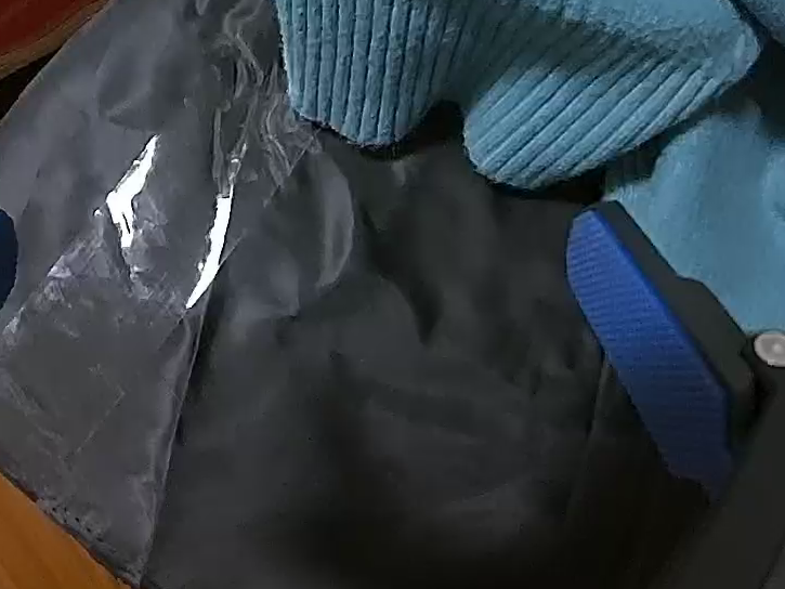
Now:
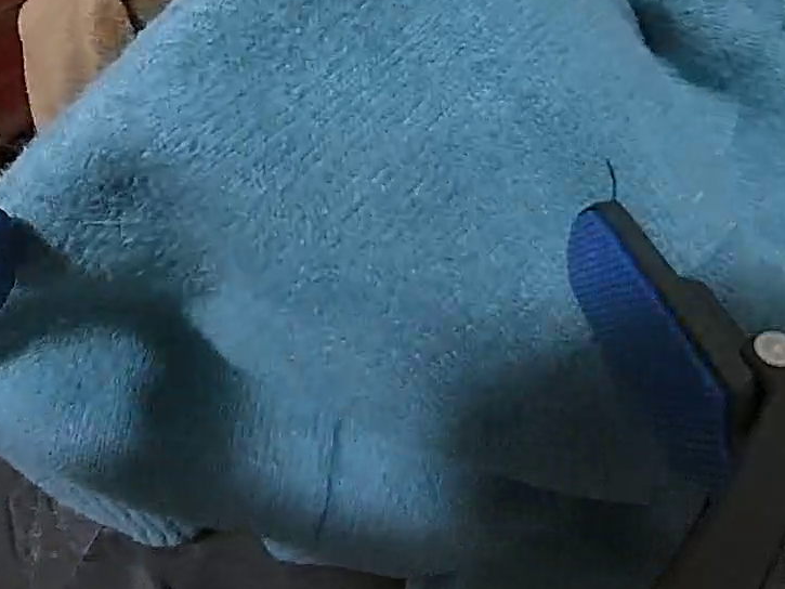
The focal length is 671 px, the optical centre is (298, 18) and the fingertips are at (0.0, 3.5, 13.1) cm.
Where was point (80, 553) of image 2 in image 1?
[280, 176]
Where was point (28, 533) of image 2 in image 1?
[229, 155]
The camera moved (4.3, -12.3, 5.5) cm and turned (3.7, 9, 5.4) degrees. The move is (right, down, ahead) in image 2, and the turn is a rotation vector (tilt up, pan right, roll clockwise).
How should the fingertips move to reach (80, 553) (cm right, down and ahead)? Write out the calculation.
Same point in image 1: (280, 176)
Lens distortion: too large to triangulate
Depth by eye ~ 17.9 cm
Right of the camera ~ -8.0 cm
Down from the camera ~ 19.8 cm
From the fingertips = (right, down, depth) - fingertips = (-8.0, 19.8, 17.9) - (0.0, 3.5, 13.1) = (-8.0, 16.3, 4.8) cm
Would the fingertips close on that exact spot? no
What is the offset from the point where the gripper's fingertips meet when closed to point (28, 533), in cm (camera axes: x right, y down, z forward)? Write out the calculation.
Same point in image 1: (229, 155)
Lens distortion: too large to triangulate
Depth by eye ~ 18.0 cm
Right of the camera ~ -10.1 cm
Down from the camera ~ 19.2 cm
From the fingertips = (right, down, depth) - fingertips = (-10.1, 19.2, 18.0) - (0.0, 3.5, 13.1) = (-10.1, 15.7, 4.9) cm
Would the fingertips close on that exact spot? no
